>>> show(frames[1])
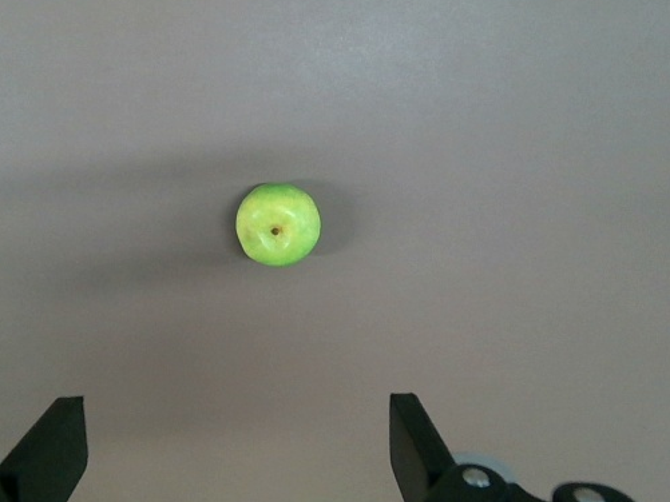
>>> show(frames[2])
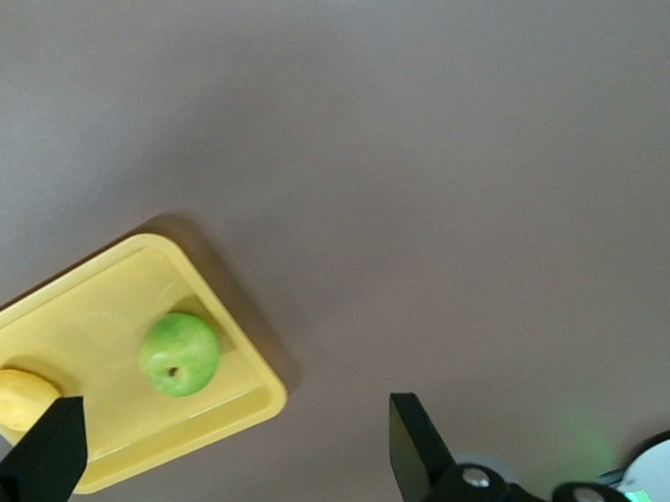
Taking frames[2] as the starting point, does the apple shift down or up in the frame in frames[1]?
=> Up.
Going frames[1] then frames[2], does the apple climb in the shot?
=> No.
